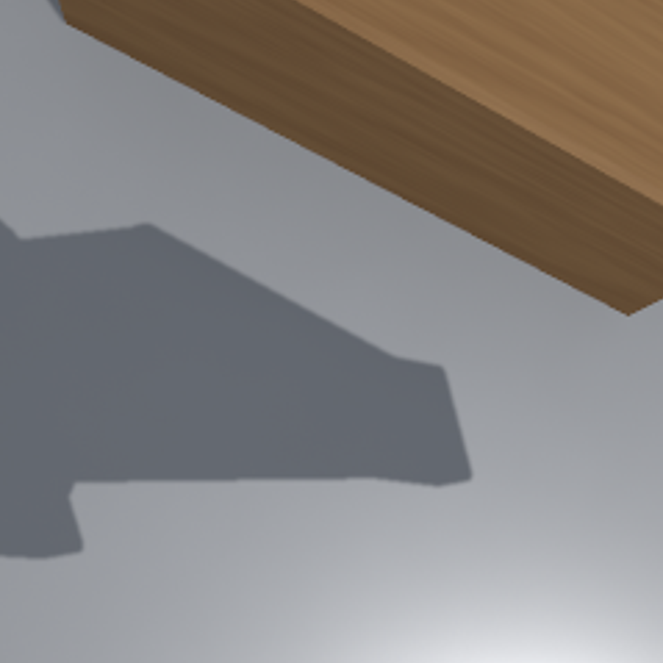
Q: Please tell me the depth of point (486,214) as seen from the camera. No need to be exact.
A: The camera is 19 cm from point (486,214).
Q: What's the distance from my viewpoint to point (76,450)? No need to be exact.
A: It's 18 cm away.
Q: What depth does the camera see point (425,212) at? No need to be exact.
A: Close to 20 cm.
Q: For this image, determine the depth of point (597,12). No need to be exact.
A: 16 cm.
